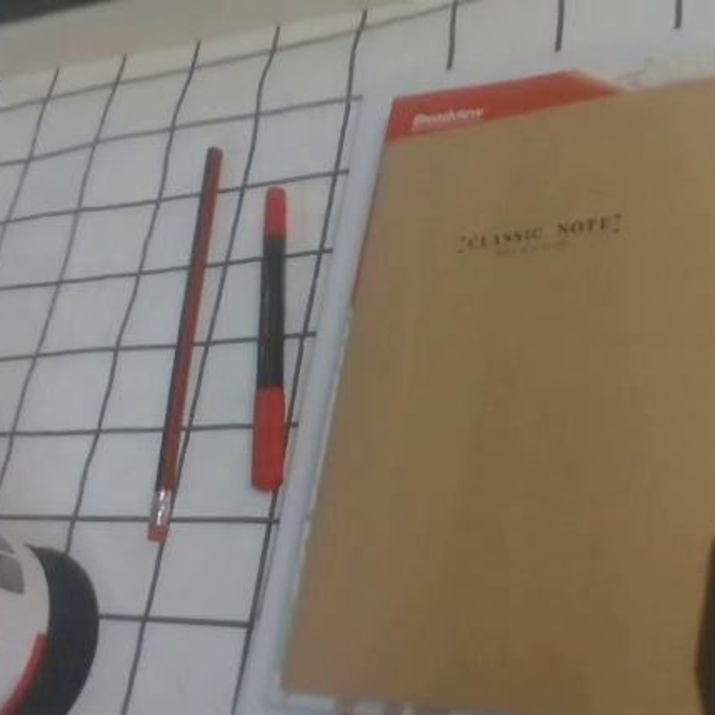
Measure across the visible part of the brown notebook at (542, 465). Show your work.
Physical size ~ 21.1 cm
Endpoints: (493, 713), (617, 92)
Size in pixels = sqrt((617 - 493)**2 + (713 - 92)**2) = 633 px
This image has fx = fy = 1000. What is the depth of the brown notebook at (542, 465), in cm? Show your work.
Depth = focal length * physical size / size in pixels = 1000 * 21.1 / 633 = 33.3 cm
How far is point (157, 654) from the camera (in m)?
0.376
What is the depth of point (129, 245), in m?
0.473
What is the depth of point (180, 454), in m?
0.410
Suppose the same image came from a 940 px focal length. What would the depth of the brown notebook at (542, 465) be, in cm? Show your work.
Depth = focal length * physical size / size in pixels = 940 * 21.1 / 633 = 31.3 cm
